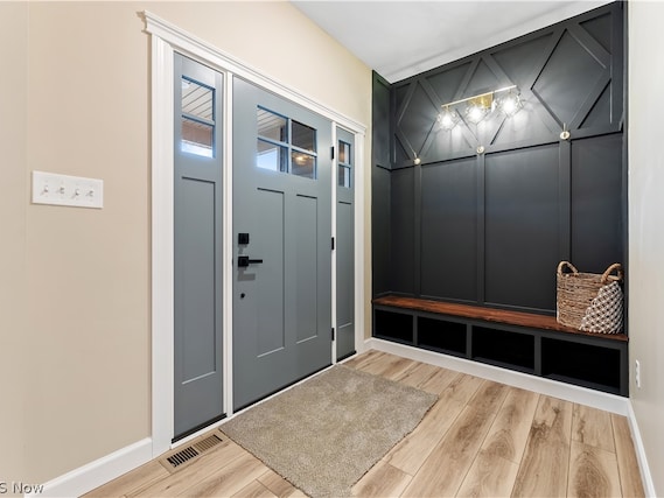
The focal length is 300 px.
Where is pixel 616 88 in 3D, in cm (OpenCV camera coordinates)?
(206, -117, 207)

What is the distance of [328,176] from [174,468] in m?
2.15

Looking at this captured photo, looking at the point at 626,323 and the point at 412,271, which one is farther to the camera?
the point at 412,271

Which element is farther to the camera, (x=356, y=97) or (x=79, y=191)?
(x=356, y=97)

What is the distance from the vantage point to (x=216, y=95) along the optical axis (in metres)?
1.88

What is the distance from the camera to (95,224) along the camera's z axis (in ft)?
4.69

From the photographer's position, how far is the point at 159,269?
63.3 inches

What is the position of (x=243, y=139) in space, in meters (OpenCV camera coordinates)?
(-0.57, -0.71, 1.99)

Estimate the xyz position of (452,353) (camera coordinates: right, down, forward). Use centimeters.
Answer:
(106, 92, 259)

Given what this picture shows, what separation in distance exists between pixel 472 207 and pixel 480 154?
1.57ft

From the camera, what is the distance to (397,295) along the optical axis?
3268 millimetres

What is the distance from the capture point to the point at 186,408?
1725 mm

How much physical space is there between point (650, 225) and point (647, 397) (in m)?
0.78

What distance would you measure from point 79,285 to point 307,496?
4.48ft

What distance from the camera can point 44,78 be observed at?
1.30 meters

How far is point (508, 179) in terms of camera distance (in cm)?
257

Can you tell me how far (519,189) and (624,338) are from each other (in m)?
1.31

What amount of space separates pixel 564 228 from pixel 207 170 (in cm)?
264

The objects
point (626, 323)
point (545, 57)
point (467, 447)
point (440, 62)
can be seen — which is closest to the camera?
point (467, 447)

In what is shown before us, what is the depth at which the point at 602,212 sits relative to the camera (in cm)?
215

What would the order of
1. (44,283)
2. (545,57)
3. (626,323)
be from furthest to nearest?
(545,57), (626,323), (44,283)

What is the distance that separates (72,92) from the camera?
137cm

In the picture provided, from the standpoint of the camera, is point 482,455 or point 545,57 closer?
point 482,455
